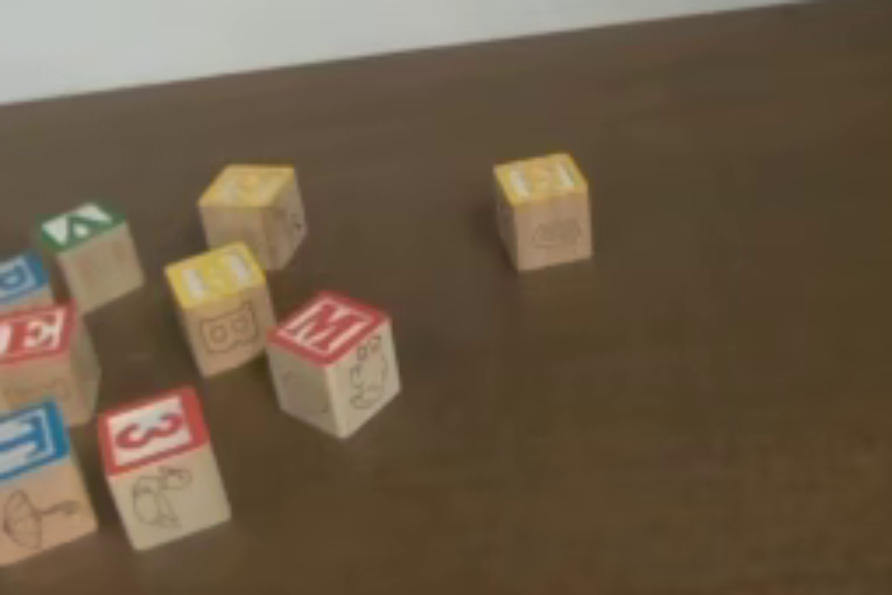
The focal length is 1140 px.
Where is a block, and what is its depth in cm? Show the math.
Location: (19, 467)
Opposite edges: (1, 422), (47, 546)
Apparent span = √((47 - 1)² + (546 - 422)²) = 132 px
Actual span ≈ 3.9 cm
Distance = focal length · actual span / apparent span = 1140 · 3.9 / 132 = 33.7 cm
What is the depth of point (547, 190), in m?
0.42
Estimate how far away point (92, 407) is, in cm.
39.1
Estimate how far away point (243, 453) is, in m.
0.36
